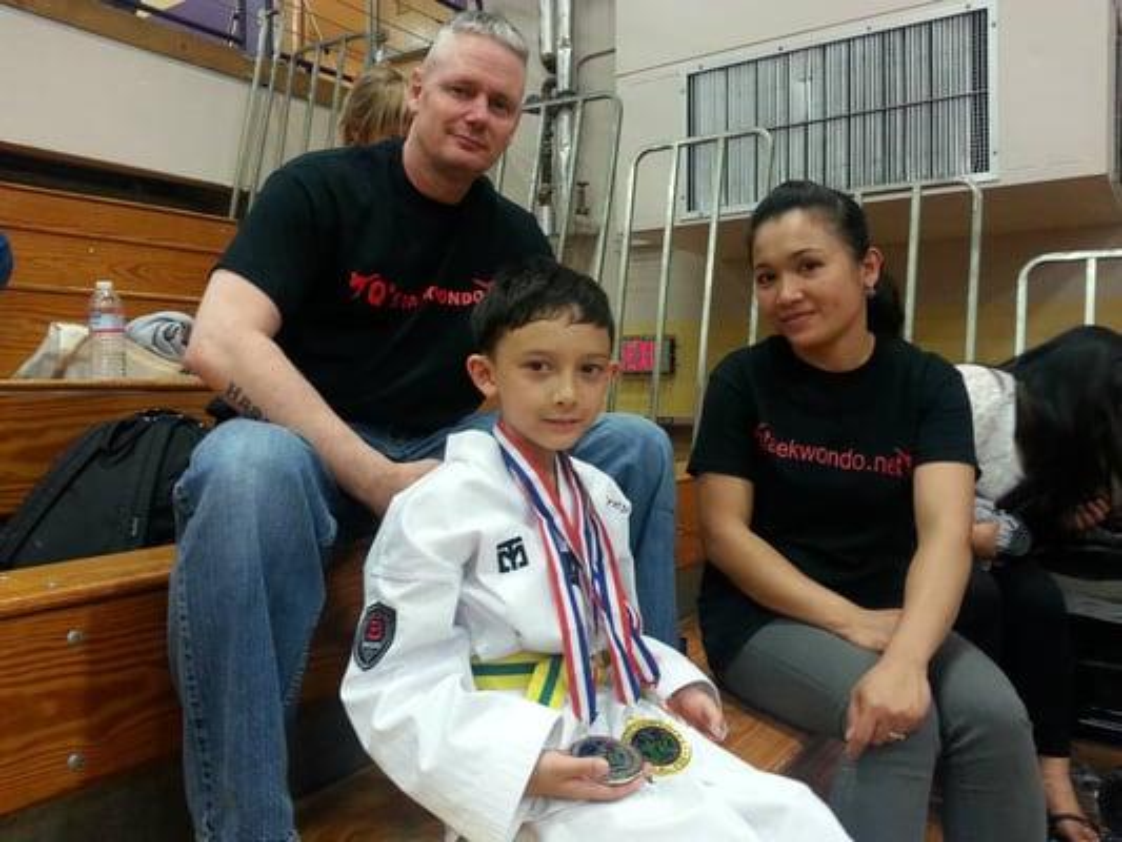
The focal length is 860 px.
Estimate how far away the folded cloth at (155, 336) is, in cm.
197.4
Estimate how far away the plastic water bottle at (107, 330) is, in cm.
179.5
